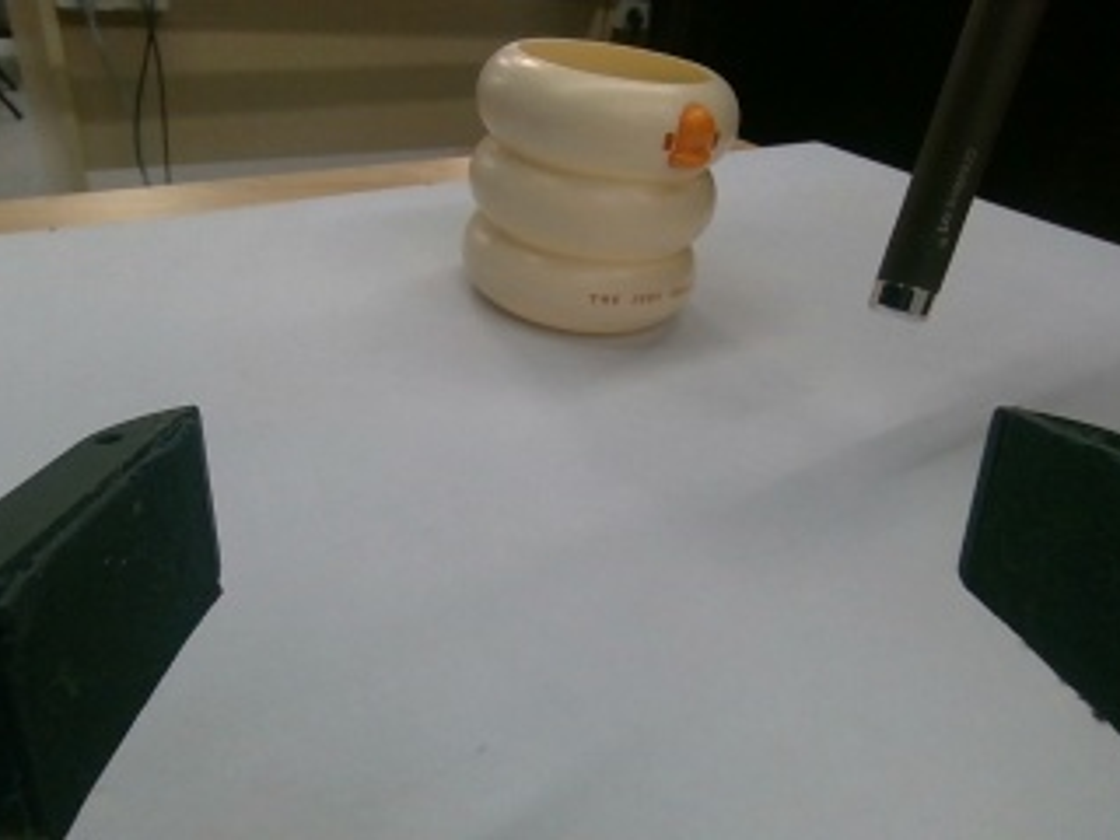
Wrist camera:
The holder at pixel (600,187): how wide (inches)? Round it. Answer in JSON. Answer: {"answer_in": 4}
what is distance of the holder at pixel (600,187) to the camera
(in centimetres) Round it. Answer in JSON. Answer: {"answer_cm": 28}
